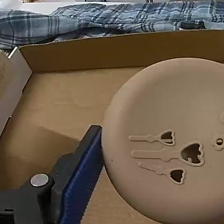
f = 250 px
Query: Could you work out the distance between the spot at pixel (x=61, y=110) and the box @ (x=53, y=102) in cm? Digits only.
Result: 1.6
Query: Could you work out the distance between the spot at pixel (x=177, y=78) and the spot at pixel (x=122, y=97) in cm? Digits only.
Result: 2.7
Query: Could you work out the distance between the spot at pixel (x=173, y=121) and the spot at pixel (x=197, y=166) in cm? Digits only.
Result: 2.2
